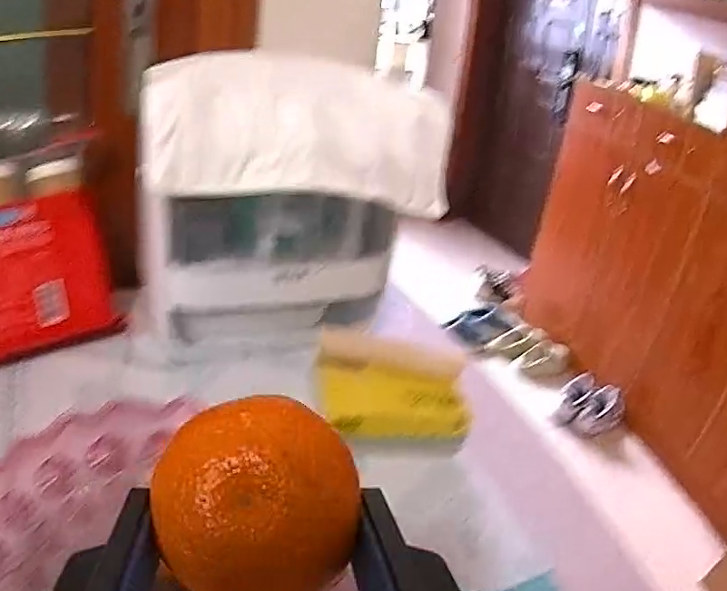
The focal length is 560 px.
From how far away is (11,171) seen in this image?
1.549 ft

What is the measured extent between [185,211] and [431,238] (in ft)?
8.812

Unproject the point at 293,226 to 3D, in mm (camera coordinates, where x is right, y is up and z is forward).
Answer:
(-67, 67, 535)

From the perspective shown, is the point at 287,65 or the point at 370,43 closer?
the point at 287,65

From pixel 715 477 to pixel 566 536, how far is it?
4.837 ft

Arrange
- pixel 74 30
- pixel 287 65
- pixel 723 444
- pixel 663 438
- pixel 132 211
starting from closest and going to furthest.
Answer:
1. pixel 287 65
2. pixel 74 30
3. pixel 132 211
4. pixel 723 444
5. pixel 663 438

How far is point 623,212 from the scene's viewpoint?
1836 millimetres

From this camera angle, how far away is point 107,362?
1.722 feet

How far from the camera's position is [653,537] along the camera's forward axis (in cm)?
139.5

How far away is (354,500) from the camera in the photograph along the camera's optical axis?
10.5 cm

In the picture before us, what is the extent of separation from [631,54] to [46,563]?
254.3 centimetres

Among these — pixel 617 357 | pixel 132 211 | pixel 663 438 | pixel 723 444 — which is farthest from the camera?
pixel 617 357

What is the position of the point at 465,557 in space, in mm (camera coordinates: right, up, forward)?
(87, -201, 397)

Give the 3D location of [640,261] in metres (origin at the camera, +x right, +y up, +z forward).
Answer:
(0.987, 0.139, 1.792)

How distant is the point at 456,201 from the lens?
341.6cm

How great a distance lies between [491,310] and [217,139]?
2004 millimetres

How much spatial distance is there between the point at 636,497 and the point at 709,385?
0.428 m

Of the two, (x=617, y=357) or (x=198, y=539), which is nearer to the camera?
(x=198, y=539)

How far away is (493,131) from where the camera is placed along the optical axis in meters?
3.161

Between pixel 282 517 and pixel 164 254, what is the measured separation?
428mm

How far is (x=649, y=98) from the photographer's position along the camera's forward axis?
1668mm

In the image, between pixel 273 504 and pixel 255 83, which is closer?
pixel 273 504

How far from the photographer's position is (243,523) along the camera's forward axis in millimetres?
91
